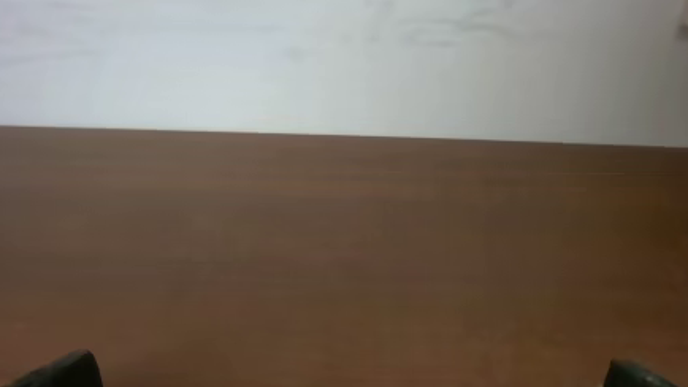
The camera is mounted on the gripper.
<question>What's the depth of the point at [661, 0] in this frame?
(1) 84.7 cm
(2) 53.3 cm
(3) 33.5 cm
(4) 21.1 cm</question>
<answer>2</answer>
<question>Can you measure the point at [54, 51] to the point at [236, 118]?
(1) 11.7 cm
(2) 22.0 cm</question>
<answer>2</answer>
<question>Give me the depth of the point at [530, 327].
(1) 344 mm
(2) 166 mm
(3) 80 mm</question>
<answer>1</answer>
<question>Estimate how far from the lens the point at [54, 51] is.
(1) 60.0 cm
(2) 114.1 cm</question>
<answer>1</answer>
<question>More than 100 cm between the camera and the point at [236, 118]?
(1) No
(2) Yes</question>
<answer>1</answer>
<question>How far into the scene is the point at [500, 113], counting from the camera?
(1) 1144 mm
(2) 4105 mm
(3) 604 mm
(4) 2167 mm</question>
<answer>3</answer>
